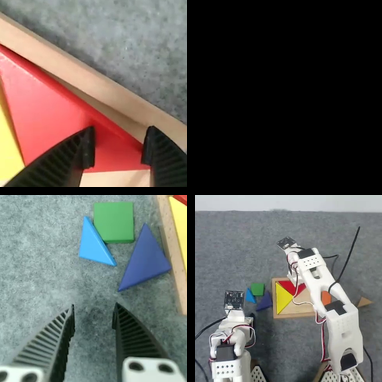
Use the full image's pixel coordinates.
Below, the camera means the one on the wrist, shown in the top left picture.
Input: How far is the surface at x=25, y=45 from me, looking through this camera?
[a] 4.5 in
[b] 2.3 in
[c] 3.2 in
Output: [a]
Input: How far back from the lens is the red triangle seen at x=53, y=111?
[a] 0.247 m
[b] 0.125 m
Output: [b]
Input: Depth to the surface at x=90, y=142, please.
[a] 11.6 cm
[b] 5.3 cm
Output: [a]
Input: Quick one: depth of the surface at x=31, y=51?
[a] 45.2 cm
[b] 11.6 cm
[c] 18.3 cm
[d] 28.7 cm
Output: [b]
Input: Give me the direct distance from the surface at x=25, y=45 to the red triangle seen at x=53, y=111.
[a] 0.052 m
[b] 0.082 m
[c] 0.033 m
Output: [c]
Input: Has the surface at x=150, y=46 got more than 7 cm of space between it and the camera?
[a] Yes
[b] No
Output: [a]
